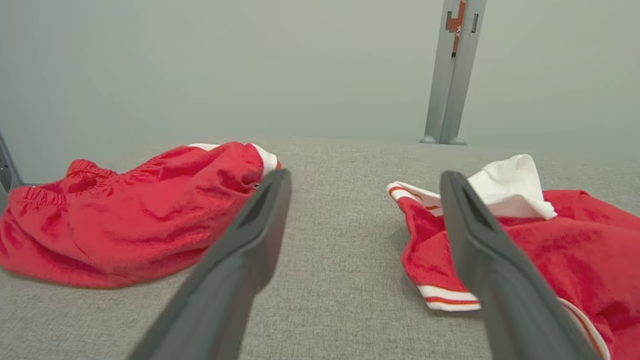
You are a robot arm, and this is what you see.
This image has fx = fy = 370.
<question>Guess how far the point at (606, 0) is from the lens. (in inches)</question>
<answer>23.8 in</answer>
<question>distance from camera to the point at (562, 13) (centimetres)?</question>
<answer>62.6 cm</answer>
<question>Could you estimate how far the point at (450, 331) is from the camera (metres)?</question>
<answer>0.226 m</answer>
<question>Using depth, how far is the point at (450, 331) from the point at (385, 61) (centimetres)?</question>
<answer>58.9 cm</answer>
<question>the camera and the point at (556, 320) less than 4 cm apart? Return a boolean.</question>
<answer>false</answer>
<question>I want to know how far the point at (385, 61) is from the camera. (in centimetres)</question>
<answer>70.8 cm</answer>
